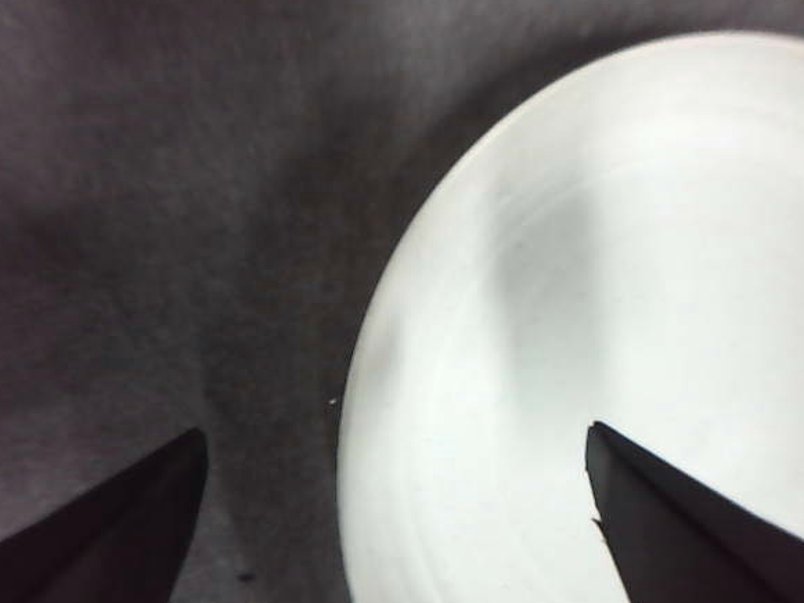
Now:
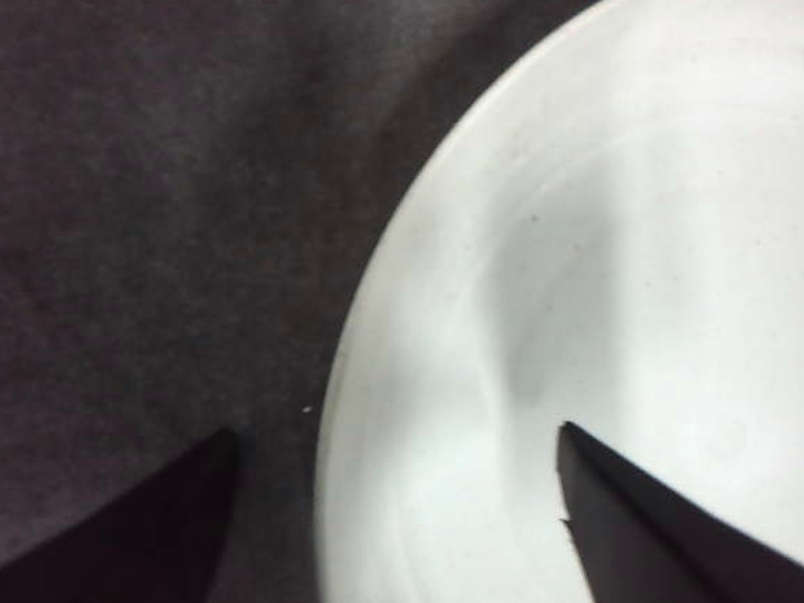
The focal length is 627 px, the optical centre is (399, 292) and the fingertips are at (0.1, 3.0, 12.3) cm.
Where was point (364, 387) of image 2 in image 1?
[378, 382]
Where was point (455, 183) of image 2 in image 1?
[450, 217]
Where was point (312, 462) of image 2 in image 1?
[335, 446]
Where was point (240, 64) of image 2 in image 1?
[283, 129]
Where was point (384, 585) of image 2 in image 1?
[396, 551]
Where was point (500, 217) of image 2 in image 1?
[491, 244]
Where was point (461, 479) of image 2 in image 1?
[463, 462]
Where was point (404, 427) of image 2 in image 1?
[413, 414]
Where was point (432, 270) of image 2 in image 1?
[433, 286]
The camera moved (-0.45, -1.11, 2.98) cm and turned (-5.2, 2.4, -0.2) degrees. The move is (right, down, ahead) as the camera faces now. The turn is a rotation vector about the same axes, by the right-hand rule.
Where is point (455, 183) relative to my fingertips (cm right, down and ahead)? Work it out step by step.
Same point in image 1: (450, 217)
Lens distortion: small
With the camera's turn undone = (450, 217) rotated by (5.2, -2.4, 0.2) degrees = (425, 159)
Disparity in x = 425 - 455 = -30 px
Pixels from centre = 425 - 399 = 26 px
Depth = (focal length * move right - pixels from centre * move ahead) / disparity = (627 * (-0.45) - 26 * 2.98) / (-30) = (-282.15 - 77.48) / (-30) = -359.63 / (-30) = 12.0 cm
Right of the camera = (x - centre x) * depth / focal length = (455 - 399) * 12.0 / 627 = 1.1 cm
Down from the camera = (y - centre y) * depth / focal length = (183 - 292) * 12.0 / 627 = -2.1 cm
Offset = (right, down, depth) - fingertips = (1.1, -2.1, 12.0) - (0.1, 3.0, 12.3) = (1.0, -5.1, -0.3) cm
If I closed now, would that point be between the fingertips? no
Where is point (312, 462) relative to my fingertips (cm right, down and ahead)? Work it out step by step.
Same point in image 1: (335, 446)
Lens distortion: small
With the camera's turn undone = (335, 446) rotated by (5.2, -2.4, 0.2) degrees = (309, 387)
Disparity in y = 387 - 462 = -75 px
Pixels from centre = 387 - 292 = 95 px
Depth = (focal length * move down - pixels from centre * move ahead) / disparity = (627 * (-1.11) - 95 * 2.98) / (-75) = (-695.97 - 283.1) / (-75) = -979.07 / (-75) = 13.1 cm
Right of the camera = (x - centre x) * depth / focal length = (312 - 399) * 13.1 / 627 = -1.8 cm
Down from the camera = (y - centre y) * depth / focal length = (462 - 292) * 13.1 / 627 = 3.6 cm
Offset = (right, down, depth) - fingertips = (-1.8, 3.6, 13.1) - (0.1, 3.0, 12.3) = (-1.9, 0.6, 0.8) cm
If I closed now, would that point be between the fingertips? maybe
